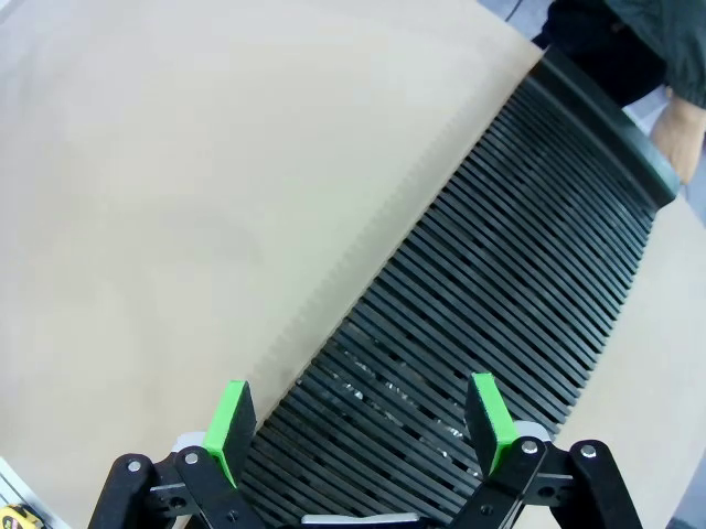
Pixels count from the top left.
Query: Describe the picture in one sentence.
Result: A black gripper with bright green tips is over a large black slatted object on a pale beige surface, with part of a person visible at the top right.
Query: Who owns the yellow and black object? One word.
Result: Unknown
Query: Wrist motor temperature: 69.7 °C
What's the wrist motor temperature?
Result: The wrist motor temperature is 69.7 °C.
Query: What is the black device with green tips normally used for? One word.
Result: Gripping
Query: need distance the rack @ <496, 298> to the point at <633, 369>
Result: 6.5 inches.
